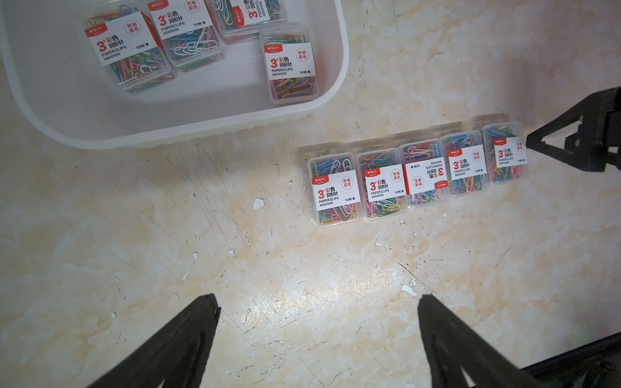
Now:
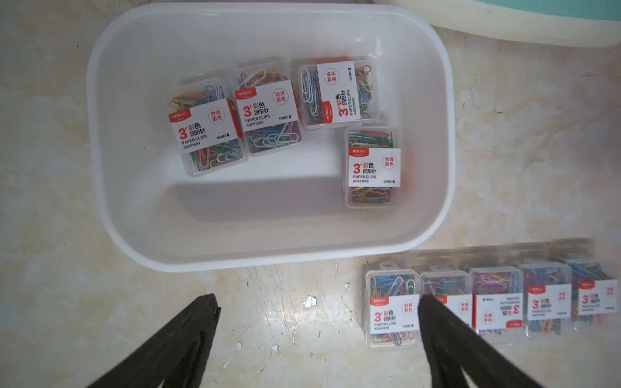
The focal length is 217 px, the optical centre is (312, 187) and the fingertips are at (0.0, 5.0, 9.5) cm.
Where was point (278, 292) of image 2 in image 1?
[226, 198]
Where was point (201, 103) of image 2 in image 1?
[116, 18]
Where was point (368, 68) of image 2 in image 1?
out of view
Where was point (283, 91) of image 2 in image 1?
[194, 0]
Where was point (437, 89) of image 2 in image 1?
out of view
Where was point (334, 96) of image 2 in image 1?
[242, 1]
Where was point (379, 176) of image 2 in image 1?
[295, 68]
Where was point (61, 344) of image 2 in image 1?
[6, 284]
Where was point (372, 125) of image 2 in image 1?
[284, 29]
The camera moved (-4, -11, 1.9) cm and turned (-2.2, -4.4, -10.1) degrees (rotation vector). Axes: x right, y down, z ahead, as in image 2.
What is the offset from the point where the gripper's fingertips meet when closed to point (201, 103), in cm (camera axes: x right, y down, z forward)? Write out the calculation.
Same point in image 1: (116, 18)
Lens distortion: small
Without the rotation = (116, 18) rotated by (2.2, 4.4, 10.1) degrees = (170, -15)
Parallax in y = -15 − 103 = -118 px
Pixels from centre = -15 − 187 = -202 px
Depth = (focal length × move down − pixels from centre × move ahead) / parallax = (217 × (-11) − (-202) × 1.9) / (-118) = (-2387 − (-383.8)) / (-118) = -2003.2 / (-118) = 17.0 cm
Right of the camera ≈ -8.7 cm
Down from the camera ≈ -6.1 cm
Offset = (right, down, depth) − fingertips = (-8.7, -6.1, 17.0) − (0.0, 5.0, 9.5) = (-8.7, -11.1, 7.5) cm
Is that point where the fingertips would close? no
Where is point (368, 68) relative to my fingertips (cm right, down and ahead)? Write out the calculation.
Same point in image 1: out of view, so can't triangulate
Depth by eye ≈ 18.9 cm
Right of the camera ≈ 4.9 cm
Down from the camera ≈ -9.7 cm
Offset = (right, down, depth) − fingertips = (4.9, -9.7, 18.9) − (0.0, 5.0, 9.5) = (4.9, -14.7, 9.4) cm
Is that point where the fingertips would close? no
